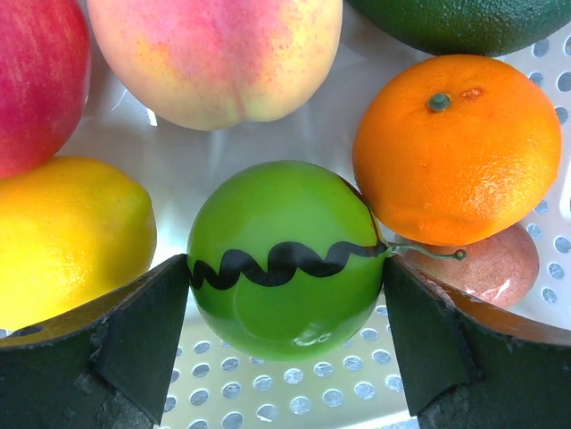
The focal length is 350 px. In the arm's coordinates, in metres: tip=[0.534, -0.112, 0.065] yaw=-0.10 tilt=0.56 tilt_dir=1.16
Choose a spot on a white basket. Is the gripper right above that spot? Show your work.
White basket: at (225, 389)
Where the gripper would land: (285, 258)
Offset right in the picture ≈ -0.029 m
Offset up in the picture ≈ -0.060 m
Picture right, in the arm's axes = (cos(yaw), sin(yaw)) = (cos(-0.10), sin(-0.10)) = (0.995, -0.100)
Picture up, in the arm's axes = (-sin(yaw), cos(yaw)) = (0.100, 0.995)
Move = offset right * picture right + offset up * picture up = -0.029 * (0.995, -0.100) + (-0.060) * (0.100, 0.995) = (-0.035, -0.057) m
New position = tip + move = (0.534, -0.112) + (-0.035, -0.057) = (0.499, -0.169) m
Distance to move = sqrt((-0.035)^2 + (-0.057)^2) = 0.067 m
Lined up (within 0.02 m)? 0.067 >= 0.02, so no
